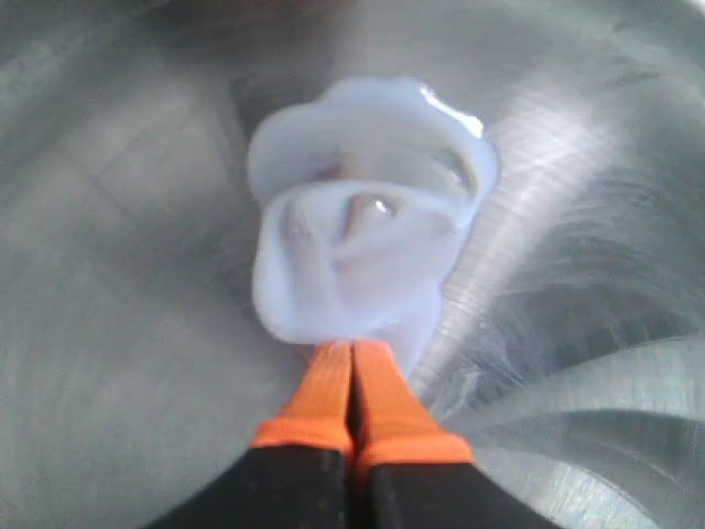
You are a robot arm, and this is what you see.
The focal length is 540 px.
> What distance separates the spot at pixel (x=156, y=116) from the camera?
0.110 m
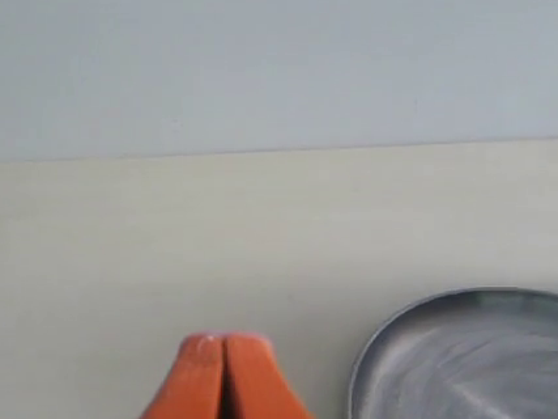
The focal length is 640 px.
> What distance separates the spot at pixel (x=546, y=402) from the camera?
0.440 m
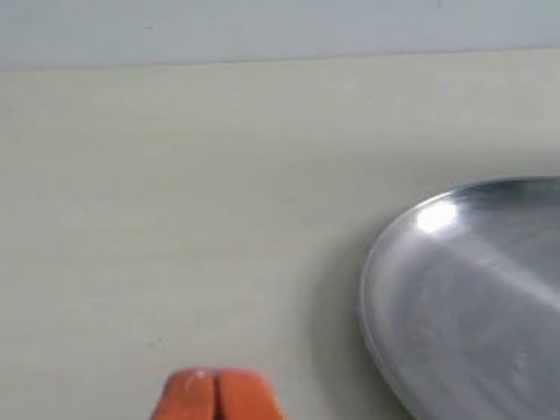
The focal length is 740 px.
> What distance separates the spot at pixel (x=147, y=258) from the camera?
0.428 m
